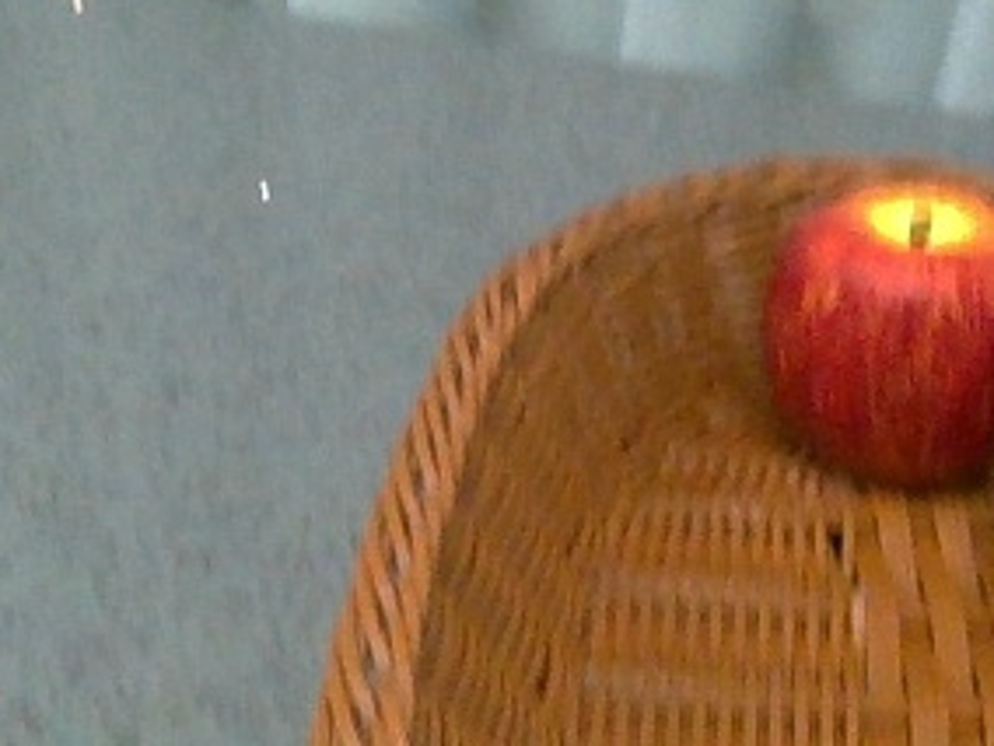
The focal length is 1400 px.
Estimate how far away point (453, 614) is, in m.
0.262
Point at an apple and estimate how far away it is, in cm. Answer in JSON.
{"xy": [911, 299], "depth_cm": 31.9}
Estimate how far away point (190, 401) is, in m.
0.410
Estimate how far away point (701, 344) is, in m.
0.385
